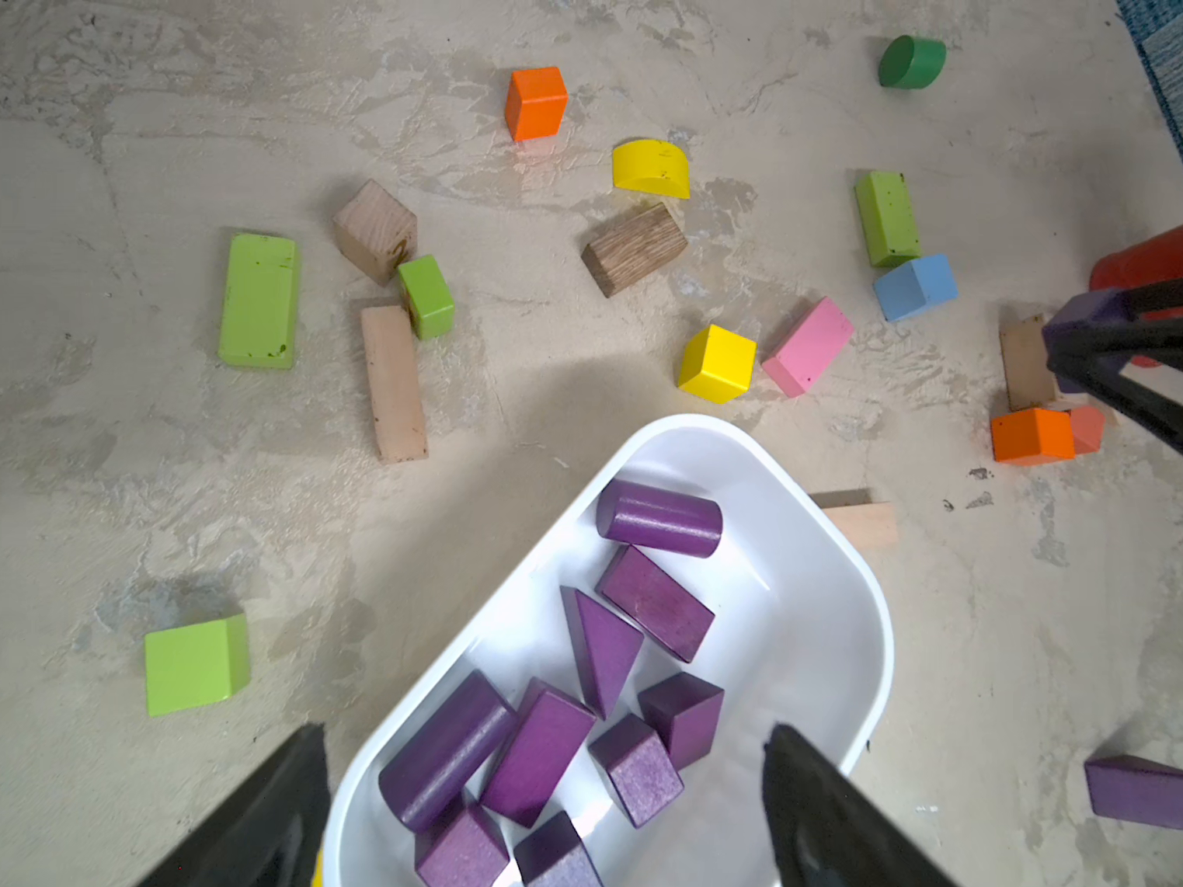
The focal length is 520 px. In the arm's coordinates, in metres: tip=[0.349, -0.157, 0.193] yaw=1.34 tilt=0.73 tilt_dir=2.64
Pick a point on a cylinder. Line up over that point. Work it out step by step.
Cylinder: pixel (643, 516)
Where the gripper would land: (469, 643)
Gap right in the image ~ 0.081 m
Gap up in the image ~ 0.057 m
Image right, in the arm's axes = (cos(yaw), sin(yaw)) = (cos(1.34), sin(1.34)) = (0.229, 0.973)
Image up, in the arm's axes = (-sin(yaw), cos(yaw)) = (-0.973, 0.229)
Move = gap right * image right + gap up * image up = 0.081 * (0.229, 0.973) + 0.057 * (-0.973, 0.229) = (-0.037, 0.092) m
New position = tip + move = (0.349, -0.157) + (-0.037, 0.092) = (0.312, -0.065) m
Length of the move = sqrt((-0.037)**2 + 0.092**2) = 0.099 m
Already lined up (within 0.02 m)? 0.099 >= 0.02, so no
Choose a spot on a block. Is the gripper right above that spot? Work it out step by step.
Block: pixel (197, 665)
Where the gripper would land: (469, 643)
Gap right in the image ~ -0.107 m
Gap up in the image ~ -0.003 m
Image right, in the arm's axes = (cos(yaw), sin(yaw)) = (cos(1.34), sin(1.34)) = (0.229, 0.973)
Image up, in the arm's axes = (-sin(yaw), cos(yaw)) = (-0.973, 0.229)
Move = gap right * image right + gap up * image up = -0.107 * (0.229, 0.973) + (-0.003) * (-0.973, 0.229) = (-0.022, -0.105) m
New position = tip + move = (0.349, -0.157) + (-0.022, -0.105) = (0.327, -0.262) m
Length of the move = sqrt((-0.022)**2 + (-0.105)**2) = 0.107 m
Lined up (within 0.02 m)? 0.107 >= 0.02, so no
